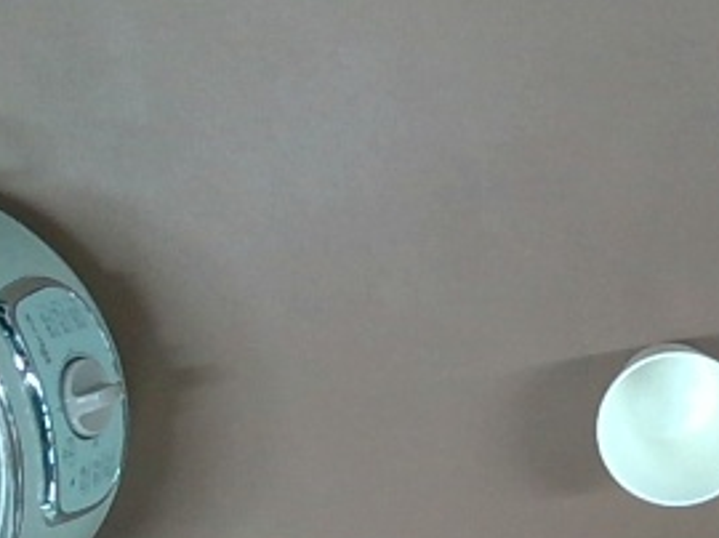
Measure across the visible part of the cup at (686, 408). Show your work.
True size ≈ 8.0 cm
Edge pixels: (642, 498), (712, 358)
Size in pixels = √((712 − 642)² + (498 − 358)²) = 157 px
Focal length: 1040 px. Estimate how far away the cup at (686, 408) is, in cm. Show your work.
Distance = focal length × true size / size in pixels = 1040 × 8.0 / 157 = 53.0 cm
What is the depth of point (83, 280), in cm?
58.5
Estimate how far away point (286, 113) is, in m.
0.561
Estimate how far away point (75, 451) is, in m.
0.504
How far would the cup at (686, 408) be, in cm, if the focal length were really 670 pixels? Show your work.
Distance = focal length × true size / size in pixels = 670 × 8.0 / 157 = 34.1 cm
